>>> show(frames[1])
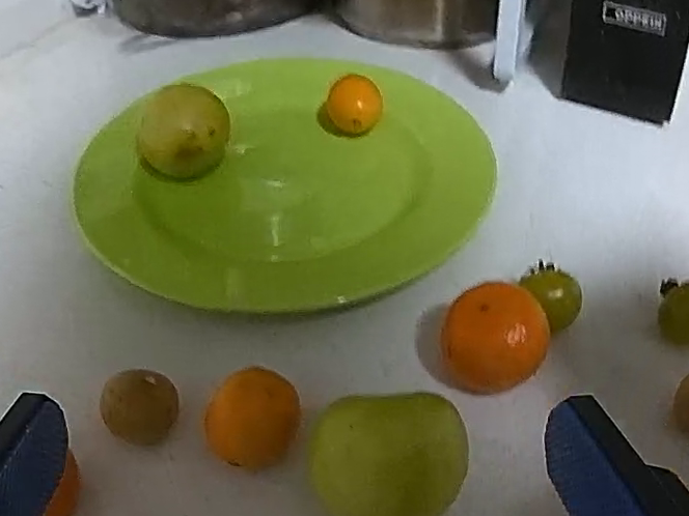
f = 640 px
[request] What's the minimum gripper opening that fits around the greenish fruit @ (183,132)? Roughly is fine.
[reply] 5 cm
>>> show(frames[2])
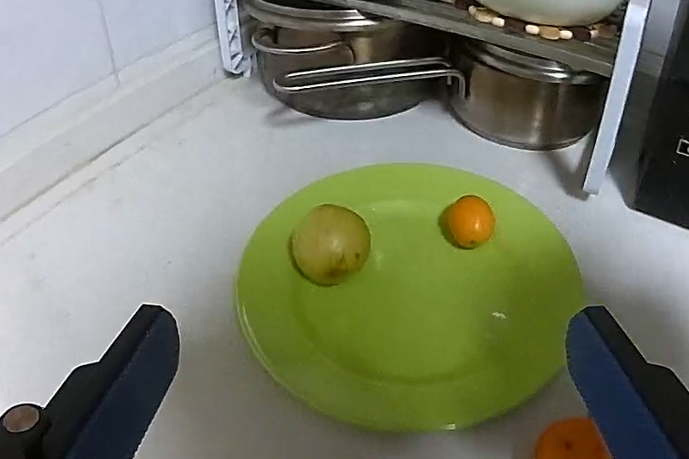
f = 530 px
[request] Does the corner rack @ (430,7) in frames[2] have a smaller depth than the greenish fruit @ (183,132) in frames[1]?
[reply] no
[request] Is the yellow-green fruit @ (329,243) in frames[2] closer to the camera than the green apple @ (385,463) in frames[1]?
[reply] no
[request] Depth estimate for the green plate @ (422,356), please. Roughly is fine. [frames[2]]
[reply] 29 cm
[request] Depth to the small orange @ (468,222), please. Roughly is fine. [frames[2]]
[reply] 35 cm
